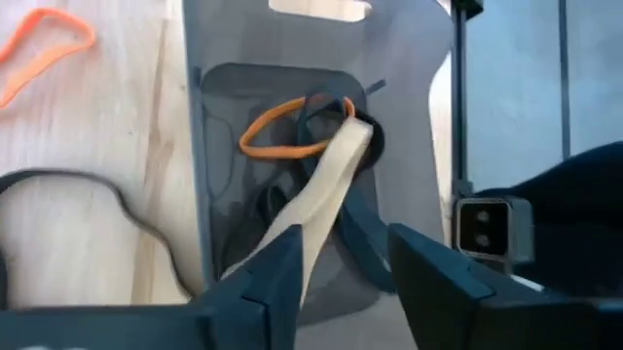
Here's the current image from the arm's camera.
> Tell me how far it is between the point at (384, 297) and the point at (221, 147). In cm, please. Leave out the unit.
15.7
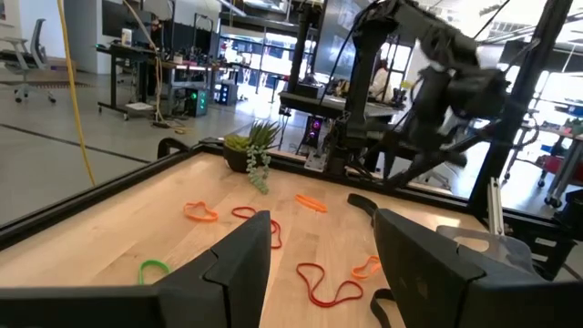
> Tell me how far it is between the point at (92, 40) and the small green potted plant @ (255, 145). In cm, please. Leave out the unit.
599.4
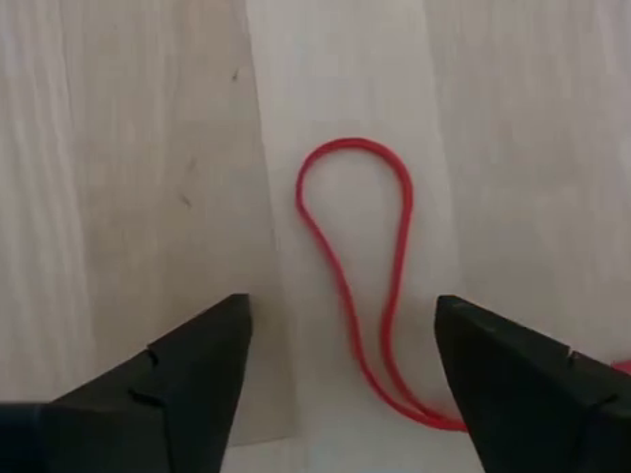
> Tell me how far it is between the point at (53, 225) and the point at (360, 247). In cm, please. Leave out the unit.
6.8
